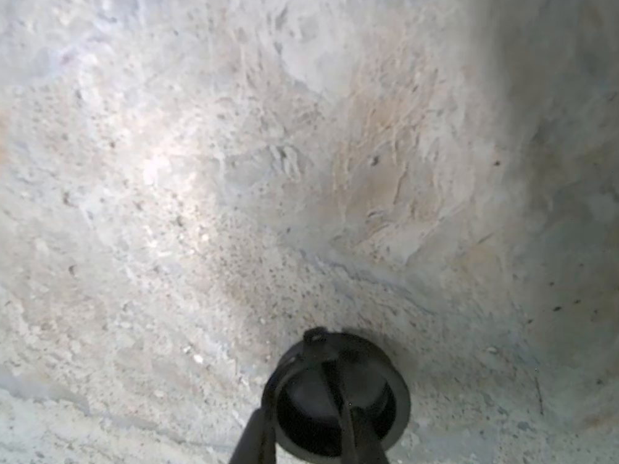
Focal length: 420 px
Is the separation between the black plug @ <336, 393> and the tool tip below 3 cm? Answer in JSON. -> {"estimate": true}
